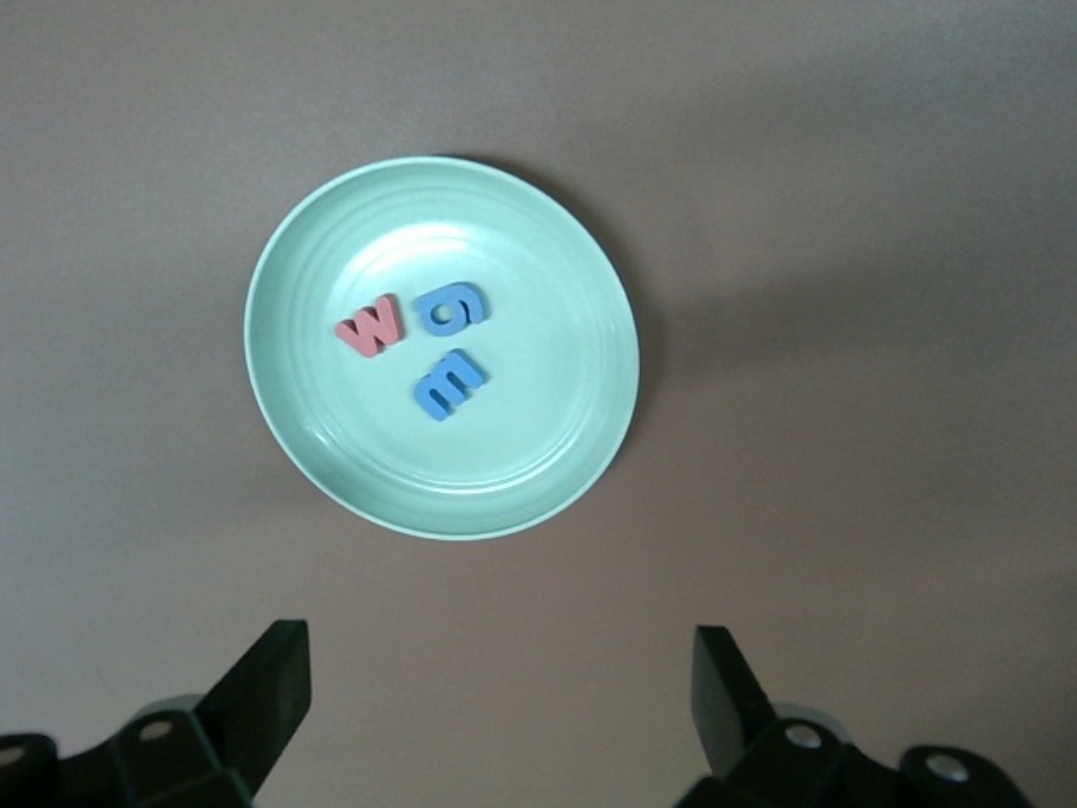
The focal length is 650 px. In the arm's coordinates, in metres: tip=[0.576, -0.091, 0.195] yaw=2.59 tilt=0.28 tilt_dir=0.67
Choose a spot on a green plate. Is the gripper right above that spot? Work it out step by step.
Green plate: pixel (556, 455)
Where the gripper would land: (559, 402)
Gap right in the picture ≈ -0.002 m
Gap up in the picture ≈ -0.029 m
Picture right, in the arm's axes = (cos(yaw), sin(yaw)) = (cos(2.59), sin(2.59)) = (-0.852, 0.524)
Picture up, in the arm's axes = (-sin(yaw), cos(yaw)) = (-0.524, -0.852)
Move = gap right × picture right + gap up × picture up = -0.002 × (-0.852, 0.524) + (-0.029) × (-0.524, -0.852) = (0.017, 0.024) m
Target = tip + move = (0.576, -0.091) + (0.017, 0.024) = (0.593, -0.067) m
Distance to move = √(0.017² + 0.024²) = 0.029 m
Lined up (within 0.02 m)? 0.029 ≥ 0.02, so no
